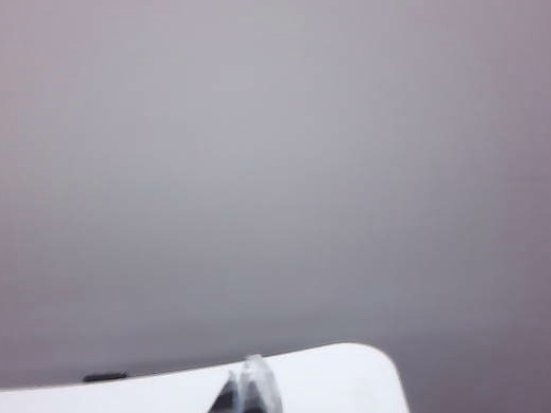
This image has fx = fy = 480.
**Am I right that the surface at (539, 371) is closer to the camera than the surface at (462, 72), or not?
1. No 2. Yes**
1

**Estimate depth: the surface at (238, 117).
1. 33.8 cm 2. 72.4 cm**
2

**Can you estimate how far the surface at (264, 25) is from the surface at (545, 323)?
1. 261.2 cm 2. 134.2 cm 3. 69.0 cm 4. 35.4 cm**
3

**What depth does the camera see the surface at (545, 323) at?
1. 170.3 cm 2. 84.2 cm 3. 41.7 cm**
2

